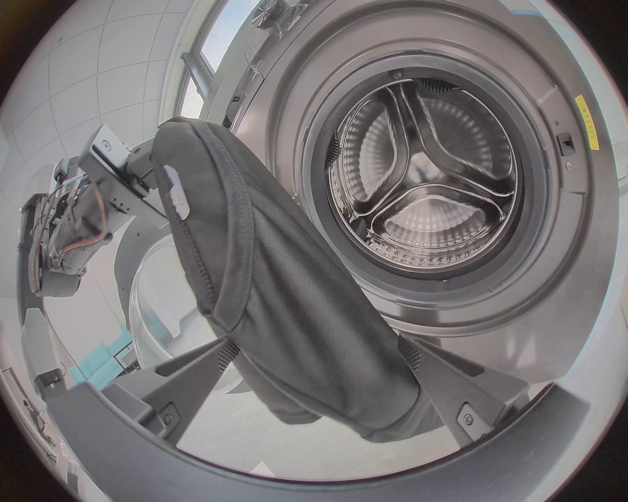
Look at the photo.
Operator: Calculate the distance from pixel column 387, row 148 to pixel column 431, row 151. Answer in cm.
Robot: 12 centimeters.
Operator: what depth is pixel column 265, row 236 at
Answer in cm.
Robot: 9 centimeters.
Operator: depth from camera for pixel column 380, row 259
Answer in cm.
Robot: 32 centimeters.
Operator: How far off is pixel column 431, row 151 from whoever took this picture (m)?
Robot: 0.33 meters.
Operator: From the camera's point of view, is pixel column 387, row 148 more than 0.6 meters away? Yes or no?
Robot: No.
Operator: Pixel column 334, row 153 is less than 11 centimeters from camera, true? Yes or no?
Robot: No.
